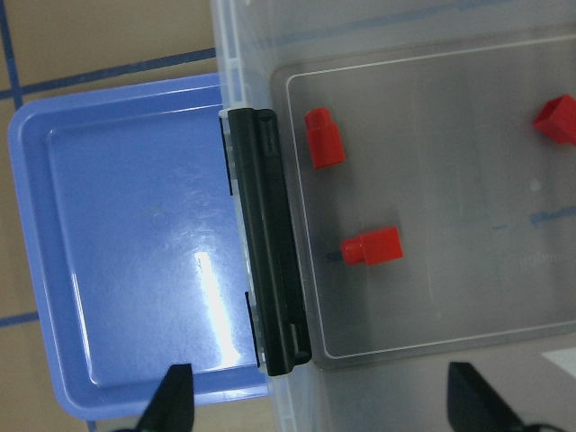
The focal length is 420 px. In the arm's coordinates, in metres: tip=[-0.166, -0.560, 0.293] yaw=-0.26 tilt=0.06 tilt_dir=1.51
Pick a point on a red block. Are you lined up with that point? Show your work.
Red block: at (554, 121)
Spot straight below the gripper: (305, 256)
Error right in the image ≈ 0.252 m
Error up in the image ≈ 0.137 m
Image right, in the arm's axes = (cos(yaw), sin(yaw)) = (cos(-0.26), sin(-0.26)) = (0.966, -0.257)
Image up, in the arm's axes = (-sin(yaw), cos(yaw)) = (0.257, 0.966)
Move = error right × image right + error up × image up = 0.252 × (0.966, -0.257) + 0.137 × (0.257, 0.966) = (0.279, 0.068) m
Goal = tip + move = (-0.166, -0.560) + (0.279, 0.068) = (0.113, -0.492) m
Distance to move = √(0.279² + 0.068²) = 0.287 m
Lined up (within 0.02 m)? 0.287 ≥ 0.02, so no
